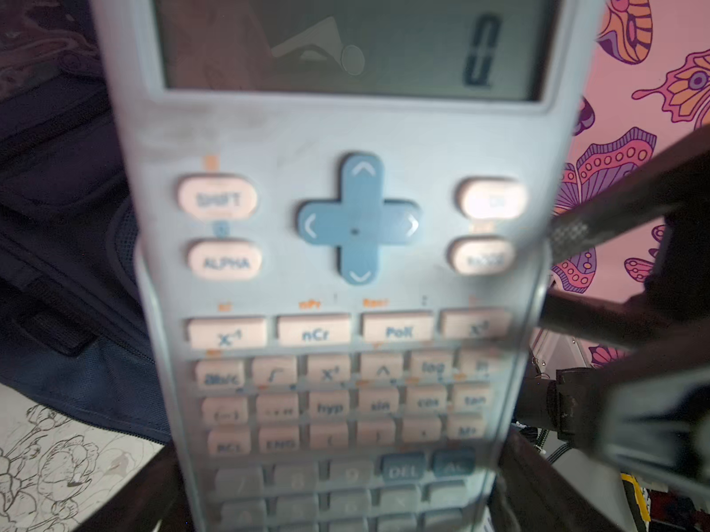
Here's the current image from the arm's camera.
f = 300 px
Taking depth into account, the spot at pixel x=34, y=263 and the pale blue calculator at x=351, y=276 are 187 millimetres apart.
Along the camera's viewing axis, the pale blue calculator at x=351, y=276 is 55 millimetres out.
The actual distance between the spot at pixel x=458, y=260 and the spot at pixel x=505, y=342 is close to 22 millimetres.
distance from the spot at pixel x=641, y=179 to the spot at pixel x=631, y=299 is roughly 48 millimetres
